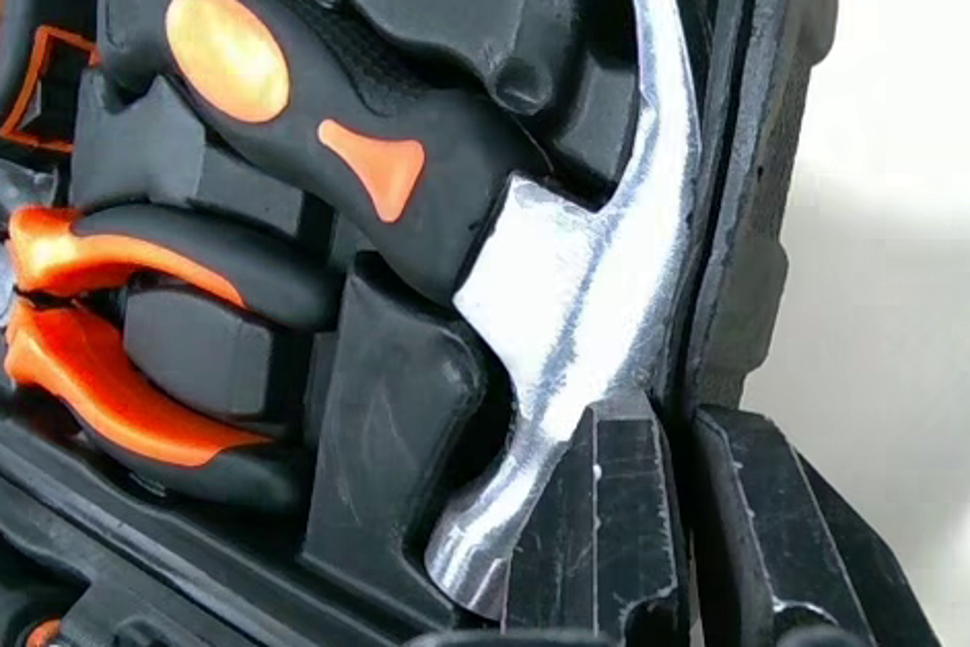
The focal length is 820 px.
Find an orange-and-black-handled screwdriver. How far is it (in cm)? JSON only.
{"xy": [289, 79], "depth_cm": 12.4}
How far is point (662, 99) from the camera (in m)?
0.106
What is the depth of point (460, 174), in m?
0.117
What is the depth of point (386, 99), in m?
0.120
